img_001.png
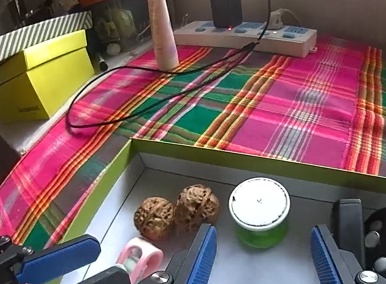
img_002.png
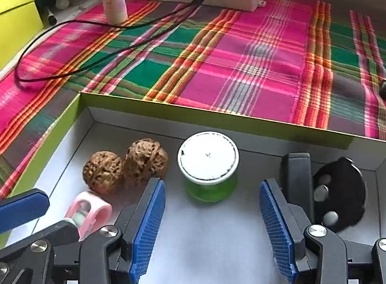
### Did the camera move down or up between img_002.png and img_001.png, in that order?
Up

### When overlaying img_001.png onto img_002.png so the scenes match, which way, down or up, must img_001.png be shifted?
Up

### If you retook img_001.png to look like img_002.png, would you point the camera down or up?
Down

